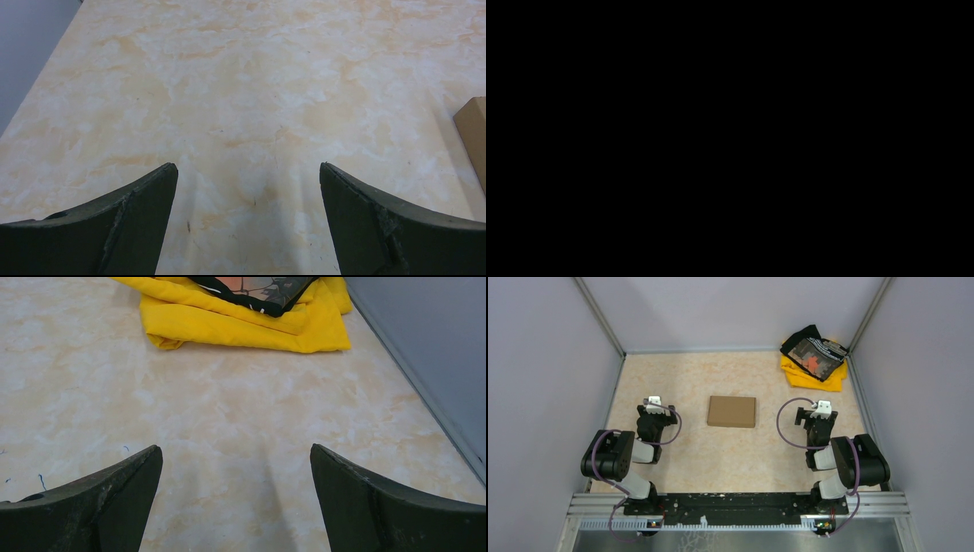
### Is the box at 474,140 right of the gripper or left of it?
[1] left [2] right
[2] right

### The box at 474,140 — depth?
[1] 124mm [2] 74mm [3] 207mm
[3] 207mm

